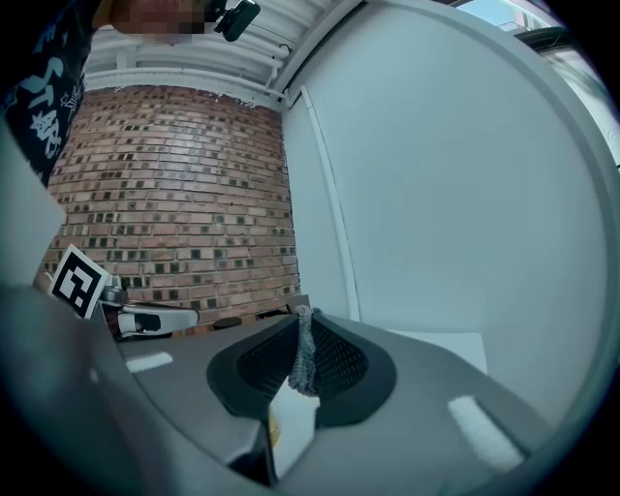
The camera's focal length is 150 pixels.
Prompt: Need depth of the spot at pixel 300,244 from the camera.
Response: 86.0cm

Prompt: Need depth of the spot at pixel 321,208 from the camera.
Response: 70.6cm

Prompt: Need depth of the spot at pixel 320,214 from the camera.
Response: 71.4cm

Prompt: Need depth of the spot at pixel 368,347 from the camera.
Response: 6.3cm

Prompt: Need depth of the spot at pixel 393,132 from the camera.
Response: 38.7cm

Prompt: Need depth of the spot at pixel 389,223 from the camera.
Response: 44.0cm

